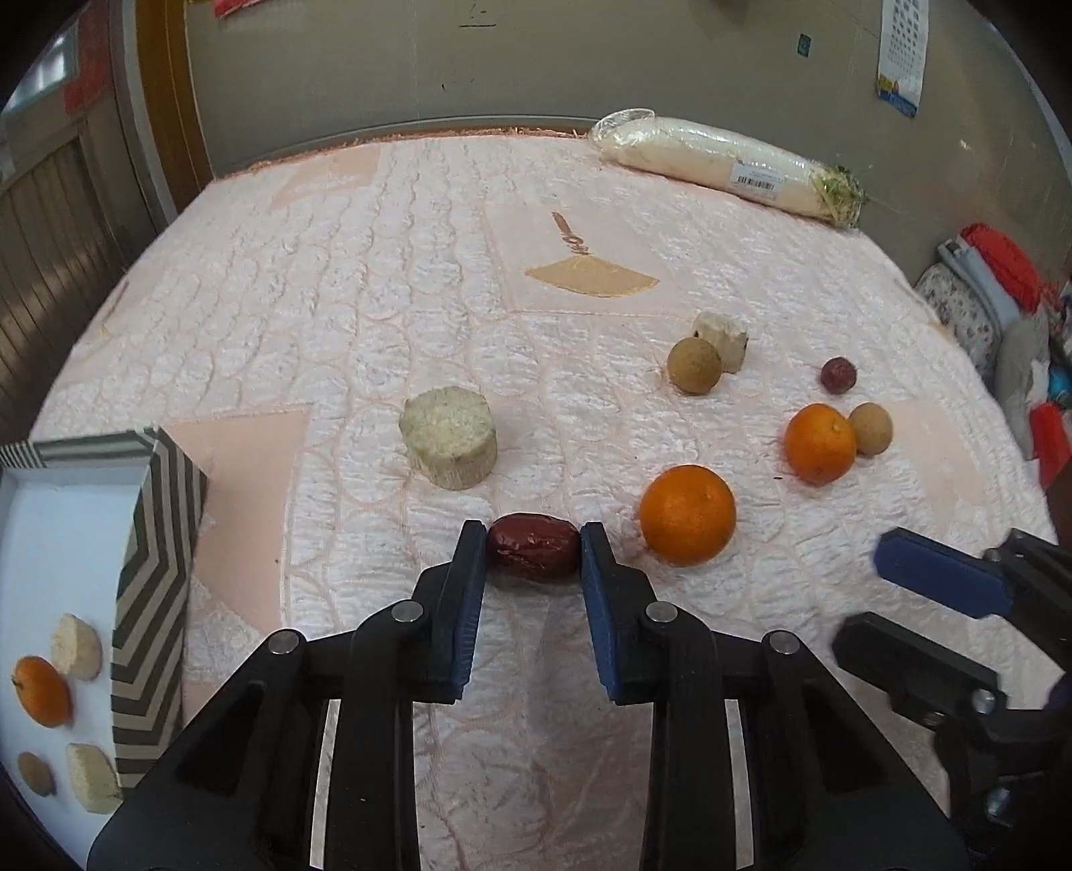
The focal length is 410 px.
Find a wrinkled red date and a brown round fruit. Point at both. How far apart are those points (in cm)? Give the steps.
Wrinkled red date: pixel (530, 545), depth ≈ 11.3 cm
Brown round fruit: pixel (839, 373), depth ≈ 17.5 cm
Difference in the image plane ≈ 17.8 cm
Depth difference = 17.5 − 11.3 = 6.2 cm
Distance = √(difference in the image plane² + depth difference²) = √(17.8² + 6.2²) = 18.8 cm
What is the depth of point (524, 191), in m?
0.285
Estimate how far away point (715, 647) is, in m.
0.066
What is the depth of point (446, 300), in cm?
19.7
